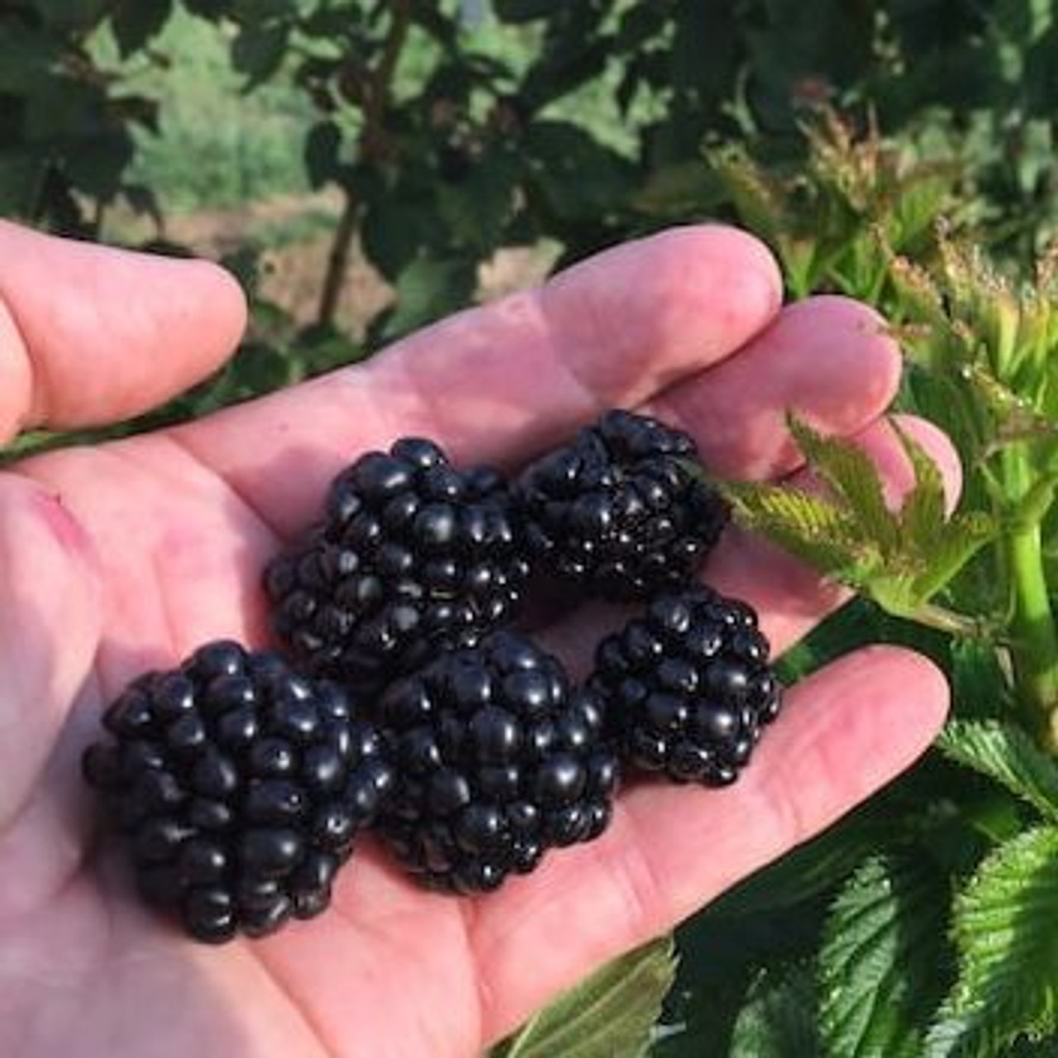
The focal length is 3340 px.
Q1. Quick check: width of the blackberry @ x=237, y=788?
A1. around 0.026 m

